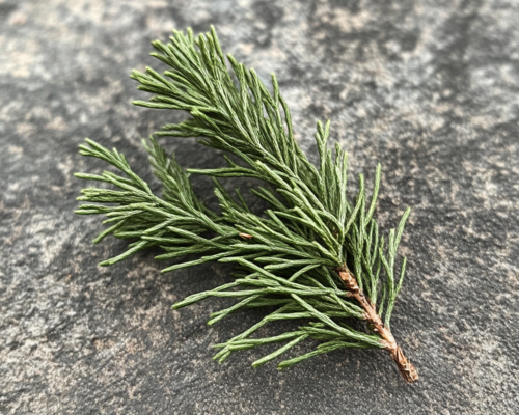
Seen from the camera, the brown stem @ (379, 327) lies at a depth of 19.6 cm.
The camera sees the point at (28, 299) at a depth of 22.4 cm.
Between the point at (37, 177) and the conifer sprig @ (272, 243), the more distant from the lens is the point at (37, 177).
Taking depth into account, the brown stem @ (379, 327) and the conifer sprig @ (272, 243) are 3.7 cm apart.
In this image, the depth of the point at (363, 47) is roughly 26.7 cm.
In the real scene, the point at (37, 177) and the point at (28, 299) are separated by 4.5 cm, point to point.
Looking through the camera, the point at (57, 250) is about 23.1 cm away.
